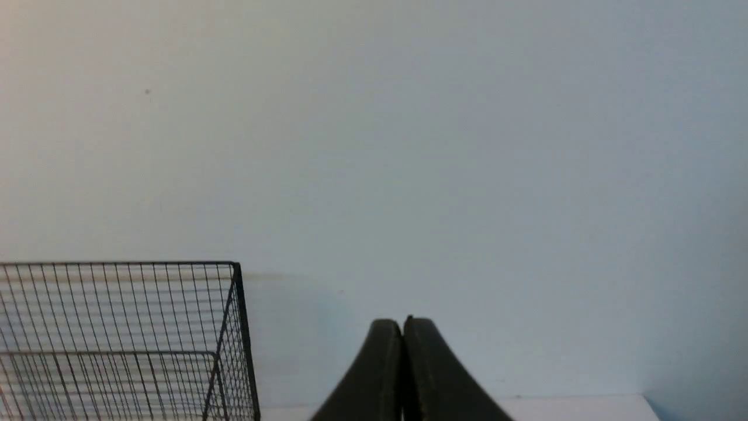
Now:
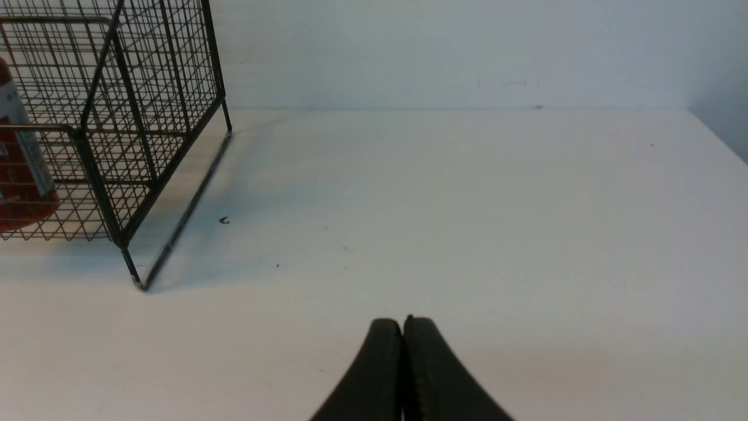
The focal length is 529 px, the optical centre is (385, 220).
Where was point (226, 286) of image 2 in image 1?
out of view
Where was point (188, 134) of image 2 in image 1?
out of view
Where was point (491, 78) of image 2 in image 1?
[477, 368]
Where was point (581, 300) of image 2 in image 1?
out of view
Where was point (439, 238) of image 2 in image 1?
out of view
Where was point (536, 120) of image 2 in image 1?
[517, 405]
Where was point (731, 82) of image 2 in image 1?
[677, 375]
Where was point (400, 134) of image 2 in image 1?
out of view
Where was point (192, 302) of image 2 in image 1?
out of view
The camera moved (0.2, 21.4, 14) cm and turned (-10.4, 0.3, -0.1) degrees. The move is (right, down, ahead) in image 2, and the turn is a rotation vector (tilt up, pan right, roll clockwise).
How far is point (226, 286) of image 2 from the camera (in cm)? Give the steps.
In image 1: out of view, so can't triangulate
Estimated depth ≈ 35.9 cm
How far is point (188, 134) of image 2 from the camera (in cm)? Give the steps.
In image 1: out of view, so can't triangulate
Estimated depth ≈ 44.9 cm
